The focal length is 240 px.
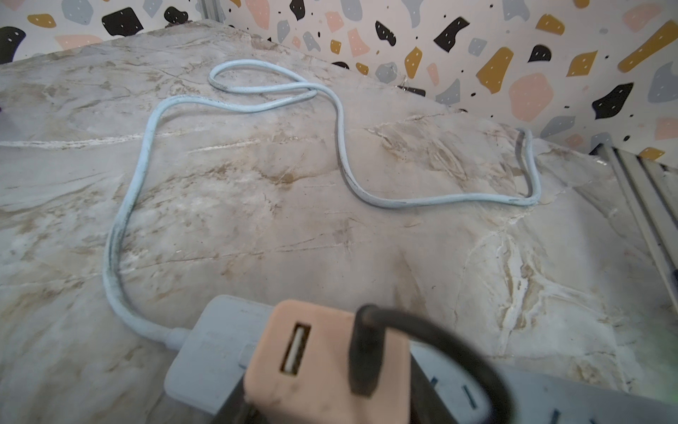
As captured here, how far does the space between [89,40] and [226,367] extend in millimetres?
515

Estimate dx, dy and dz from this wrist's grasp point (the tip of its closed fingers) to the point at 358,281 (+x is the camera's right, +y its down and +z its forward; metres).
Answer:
(0.017, -0.010, 0.072)

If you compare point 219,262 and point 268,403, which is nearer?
point 268,403

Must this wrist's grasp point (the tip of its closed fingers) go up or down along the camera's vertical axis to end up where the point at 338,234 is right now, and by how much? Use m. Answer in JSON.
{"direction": "up", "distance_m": 0.040}

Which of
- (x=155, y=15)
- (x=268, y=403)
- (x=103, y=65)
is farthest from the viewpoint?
(x=155, y=15)

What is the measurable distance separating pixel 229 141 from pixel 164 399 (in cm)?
19.9

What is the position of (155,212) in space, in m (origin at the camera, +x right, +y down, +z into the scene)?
(-0.134, -0.006, 0.177)

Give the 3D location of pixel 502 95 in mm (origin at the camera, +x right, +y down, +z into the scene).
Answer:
(260, -181, 368)

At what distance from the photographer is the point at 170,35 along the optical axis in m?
0.373

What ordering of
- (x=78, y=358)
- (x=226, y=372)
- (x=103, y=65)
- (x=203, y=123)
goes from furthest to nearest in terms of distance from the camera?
(x=103, y=65) → (x=203, y=123) → (x=78, y=358) → (x=226, y=372)

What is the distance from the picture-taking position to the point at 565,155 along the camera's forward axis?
1.056 ft

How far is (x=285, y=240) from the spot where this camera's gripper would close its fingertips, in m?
0.098

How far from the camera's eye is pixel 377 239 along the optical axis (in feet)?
0.626

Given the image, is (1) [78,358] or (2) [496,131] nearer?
(1) [78,358]

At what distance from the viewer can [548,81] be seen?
335mm

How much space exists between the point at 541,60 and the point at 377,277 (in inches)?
15.24

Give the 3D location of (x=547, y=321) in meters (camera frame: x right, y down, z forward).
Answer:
(0.153, 0.068, 0.170)

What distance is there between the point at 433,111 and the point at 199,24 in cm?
42.7

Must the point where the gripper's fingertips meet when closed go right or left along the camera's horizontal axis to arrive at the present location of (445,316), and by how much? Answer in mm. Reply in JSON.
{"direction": "right", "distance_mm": 75}

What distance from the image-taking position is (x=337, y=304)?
155 millimetres

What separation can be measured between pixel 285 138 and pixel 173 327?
0.614 feet

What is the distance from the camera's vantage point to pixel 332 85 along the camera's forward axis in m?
0.346

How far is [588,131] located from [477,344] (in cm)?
38.8

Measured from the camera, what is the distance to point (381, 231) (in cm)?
19.6

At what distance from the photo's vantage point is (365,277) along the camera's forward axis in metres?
0.169

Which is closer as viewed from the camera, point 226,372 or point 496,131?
point 226,372

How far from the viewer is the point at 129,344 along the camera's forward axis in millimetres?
126
